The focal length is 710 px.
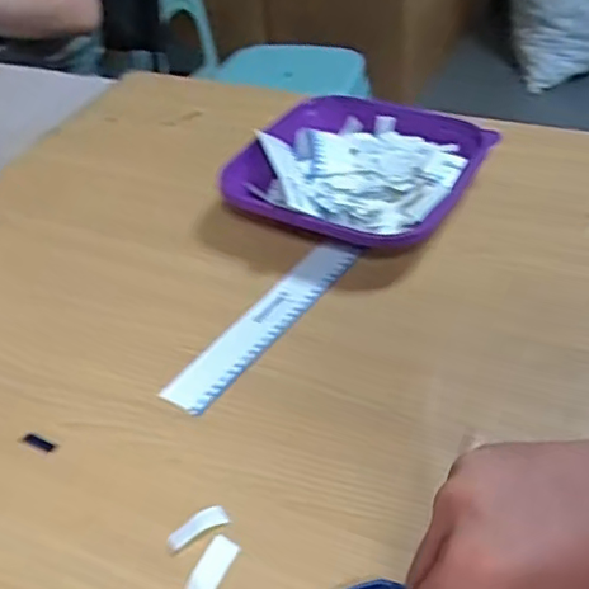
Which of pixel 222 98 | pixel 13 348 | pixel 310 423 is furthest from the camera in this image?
pixel 222 98

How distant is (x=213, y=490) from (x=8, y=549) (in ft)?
0.383

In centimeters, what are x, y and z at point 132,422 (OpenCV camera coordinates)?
(-10.3, 8.1, 44.8)

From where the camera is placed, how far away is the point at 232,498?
398 mm

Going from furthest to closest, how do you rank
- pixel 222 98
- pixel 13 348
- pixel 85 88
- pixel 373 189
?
1. pixel 85 88
2. pixel 222 98
3. pixel 373 189
4. pixel 13 348

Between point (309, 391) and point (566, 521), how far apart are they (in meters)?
0.224

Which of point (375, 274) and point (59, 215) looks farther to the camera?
point (59, 215)

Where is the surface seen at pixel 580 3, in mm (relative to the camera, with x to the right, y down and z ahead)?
(839, -853, 2169)

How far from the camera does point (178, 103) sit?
2.536 ft

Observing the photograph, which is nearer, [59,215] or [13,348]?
[13,348]

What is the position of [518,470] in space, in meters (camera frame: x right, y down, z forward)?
(0.085, 0.067, 0.273)

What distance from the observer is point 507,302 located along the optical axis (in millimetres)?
508

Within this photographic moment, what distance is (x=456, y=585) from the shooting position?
9.85 inches

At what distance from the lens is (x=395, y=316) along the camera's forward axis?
1.649 ft

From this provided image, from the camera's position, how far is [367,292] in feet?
1.711

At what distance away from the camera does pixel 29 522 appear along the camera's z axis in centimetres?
39.6

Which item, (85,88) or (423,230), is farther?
(85,88)

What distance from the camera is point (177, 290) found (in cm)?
54.7

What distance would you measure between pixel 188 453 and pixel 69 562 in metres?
0.090

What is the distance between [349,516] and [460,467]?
0.129 meters

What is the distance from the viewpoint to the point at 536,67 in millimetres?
2283

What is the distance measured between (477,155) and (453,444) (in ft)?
0.896

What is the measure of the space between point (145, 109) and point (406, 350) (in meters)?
0.436
